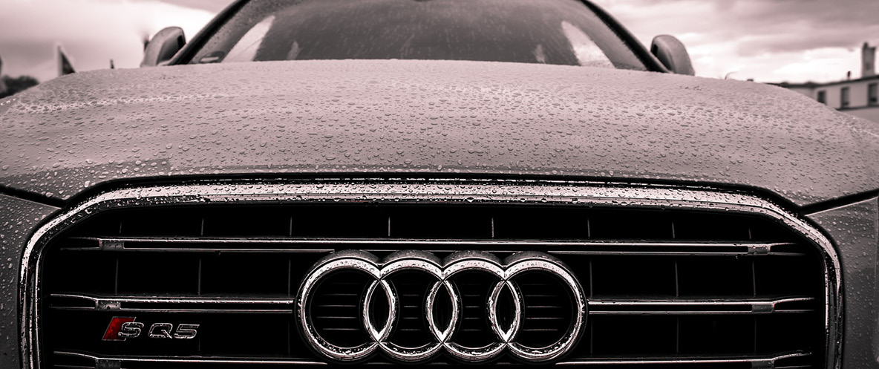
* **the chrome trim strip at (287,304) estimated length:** 778 millimetres
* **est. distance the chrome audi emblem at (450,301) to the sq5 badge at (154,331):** 304 millimetres
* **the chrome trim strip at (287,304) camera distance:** 1032 millimetres
